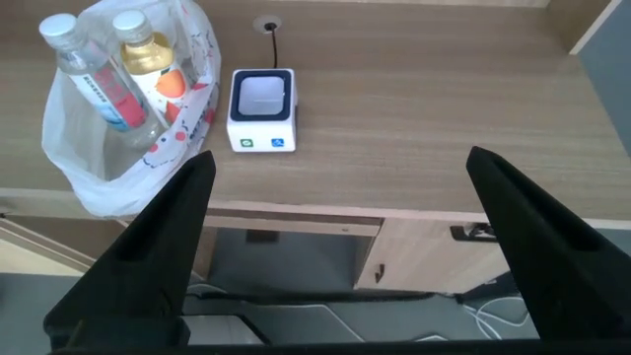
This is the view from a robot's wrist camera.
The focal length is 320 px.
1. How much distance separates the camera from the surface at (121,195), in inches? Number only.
16.2
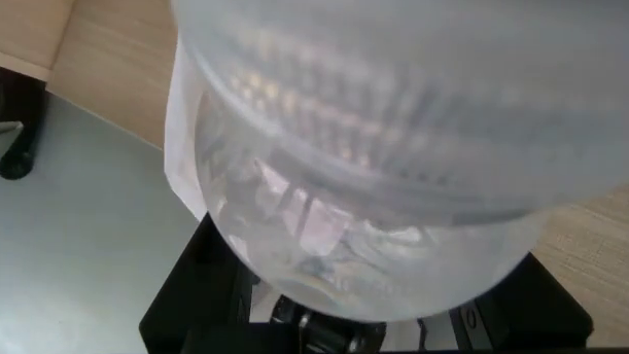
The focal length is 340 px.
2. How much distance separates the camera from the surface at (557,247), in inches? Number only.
12.0
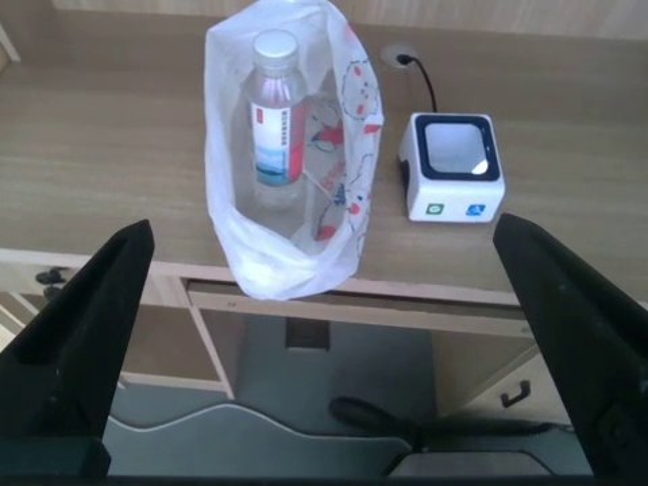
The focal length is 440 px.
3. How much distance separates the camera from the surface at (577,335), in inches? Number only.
3.9
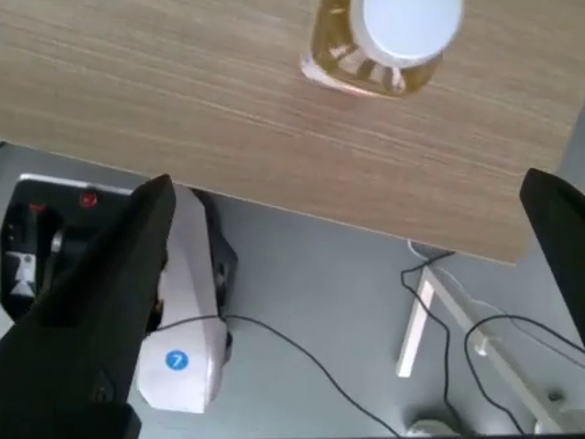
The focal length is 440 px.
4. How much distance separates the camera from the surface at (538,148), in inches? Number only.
13.3
